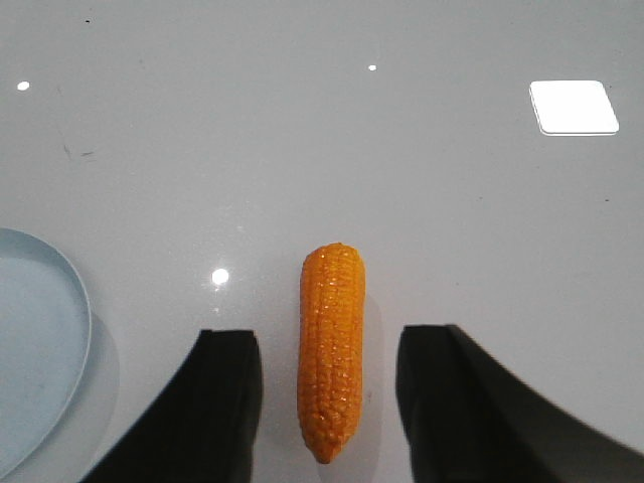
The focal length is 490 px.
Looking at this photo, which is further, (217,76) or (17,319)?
(217,76)

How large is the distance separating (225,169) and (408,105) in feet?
0.605

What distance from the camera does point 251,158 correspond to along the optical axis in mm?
446

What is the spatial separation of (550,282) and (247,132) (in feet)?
0.944

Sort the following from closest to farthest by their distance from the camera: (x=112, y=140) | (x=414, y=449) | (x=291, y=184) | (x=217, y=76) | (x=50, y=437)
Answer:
(x=414, y=449)
(x=50, y=437)
(x=291, y=184)
(x=112, y=140)
(x=217, y=76)

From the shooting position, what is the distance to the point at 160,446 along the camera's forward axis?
0.254ft

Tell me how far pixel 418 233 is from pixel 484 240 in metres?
0.050

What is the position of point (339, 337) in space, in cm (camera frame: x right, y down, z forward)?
(1.3, 6.5, 30.0)

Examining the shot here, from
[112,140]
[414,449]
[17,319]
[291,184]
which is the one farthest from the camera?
[112,140]

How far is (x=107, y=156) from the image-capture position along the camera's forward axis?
455 mm

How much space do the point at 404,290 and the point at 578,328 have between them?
0.118 metres

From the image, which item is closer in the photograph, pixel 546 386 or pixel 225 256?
pixel 546 386

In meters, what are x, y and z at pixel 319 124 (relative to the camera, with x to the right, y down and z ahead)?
(0.001, -0.100, 0.467)

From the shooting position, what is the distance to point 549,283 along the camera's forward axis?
1.178ft

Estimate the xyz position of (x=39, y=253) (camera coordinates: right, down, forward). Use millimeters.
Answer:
(-218, 18, 391)

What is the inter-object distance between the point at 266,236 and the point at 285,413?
137mm

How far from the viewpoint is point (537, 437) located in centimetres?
7.4

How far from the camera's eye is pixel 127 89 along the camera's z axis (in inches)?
20.06

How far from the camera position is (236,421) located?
8.3 centimetres

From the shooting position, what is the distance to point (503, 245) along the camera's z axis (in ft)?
1.246

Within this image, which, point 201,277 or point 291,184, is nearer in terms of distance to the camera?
point 201,277

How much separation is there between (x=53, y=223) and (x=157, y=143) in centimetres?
11.3

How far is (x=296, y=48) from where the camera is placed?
537mm
